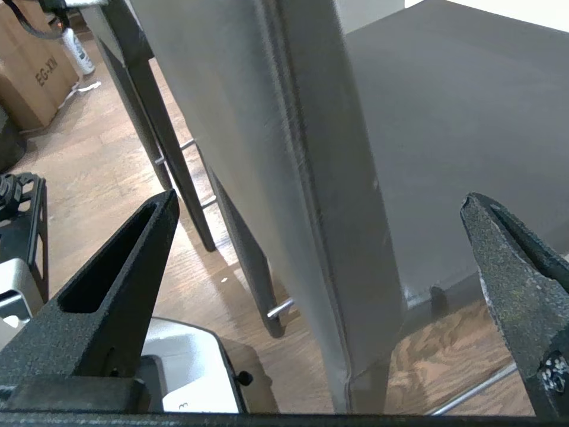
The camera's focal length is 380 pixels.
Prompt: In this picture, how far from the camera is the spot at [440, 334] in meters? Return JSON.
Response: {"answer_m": 0.748}

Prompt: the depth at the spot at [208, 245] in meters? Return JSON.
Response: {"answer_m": 1.042}

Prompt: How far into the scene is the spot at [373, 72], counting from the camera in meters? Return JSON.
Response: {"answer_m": 0.388}

